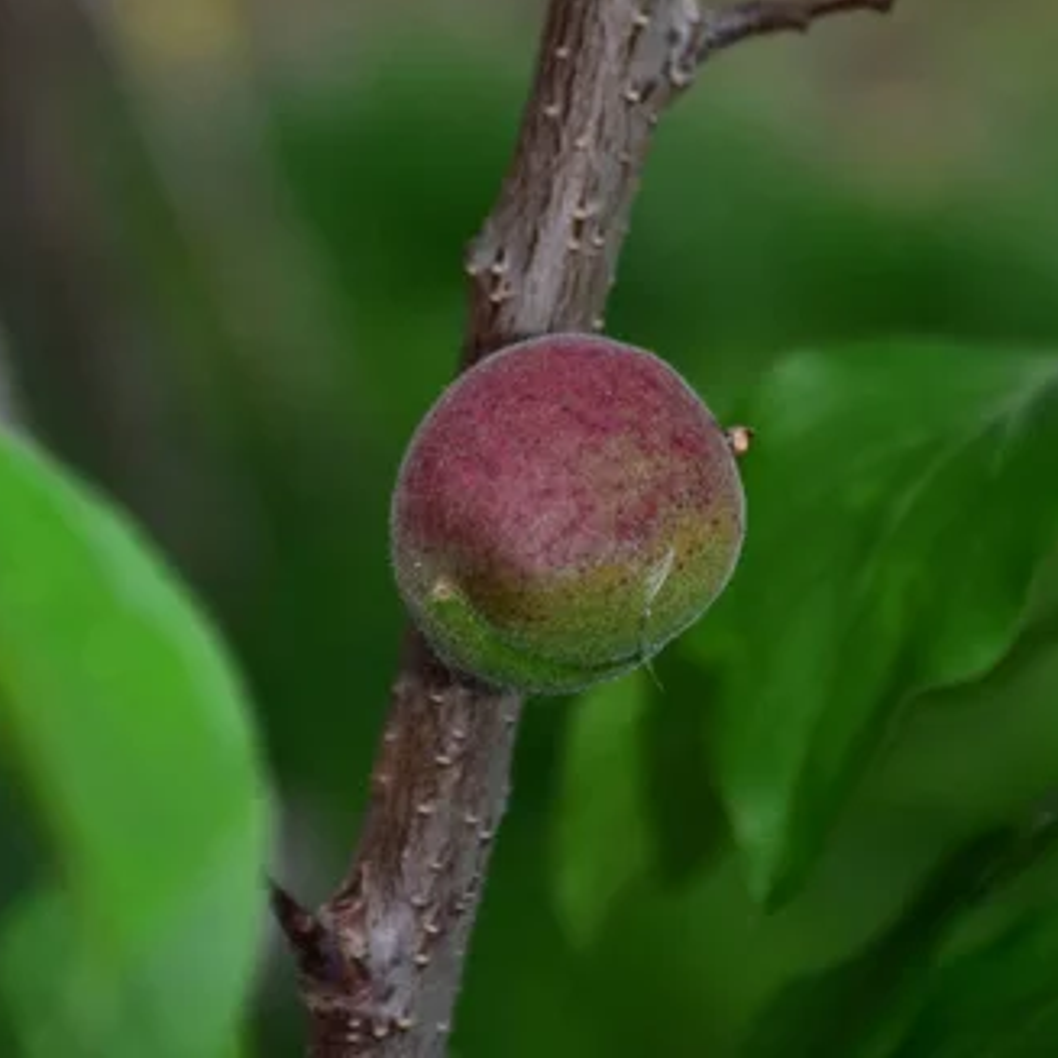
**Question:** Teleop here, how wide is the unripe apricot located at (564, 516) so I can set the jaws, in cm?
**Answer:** Around 3.4 centimetres

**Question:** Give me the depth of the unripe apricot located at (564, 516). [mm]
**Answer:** Around 366 millimetres

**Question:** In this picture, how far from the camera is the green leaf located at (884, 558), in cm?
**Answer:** Around 43.8 centimetres

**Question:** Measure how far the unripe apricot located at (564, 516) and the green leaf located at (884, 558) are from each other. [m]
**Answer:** Around 0.081 metres

